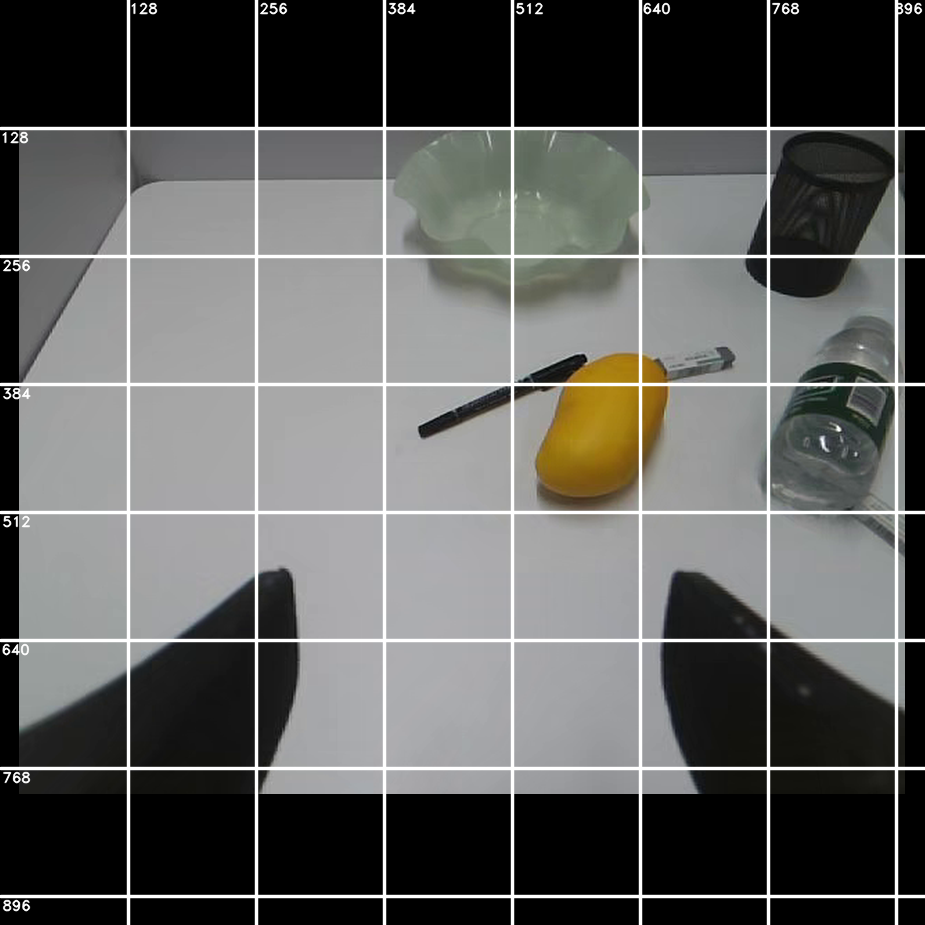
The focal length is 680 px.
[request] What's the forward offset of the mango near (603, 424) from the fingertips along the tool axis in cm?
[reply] 27.6
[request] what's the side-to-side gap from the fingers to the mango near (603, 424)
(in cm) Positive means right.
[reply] +7.9
